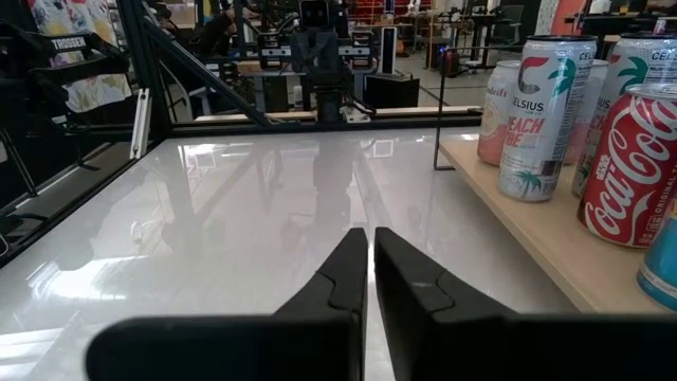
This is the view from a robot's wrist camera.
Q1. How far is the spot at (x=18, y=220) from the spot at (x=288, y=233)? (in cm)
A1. 35.3 centimetres

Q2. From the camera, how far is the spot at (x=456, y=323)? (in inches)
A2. 2.0 inches

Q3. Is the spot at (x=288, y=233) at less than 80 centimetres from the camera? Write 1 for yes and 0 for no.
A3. 1

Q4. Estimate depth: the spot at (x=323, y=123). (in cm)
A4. 75.0 centimetres

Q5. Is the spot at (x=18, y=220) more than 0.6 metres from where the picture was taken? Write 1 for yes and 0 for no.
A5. 0

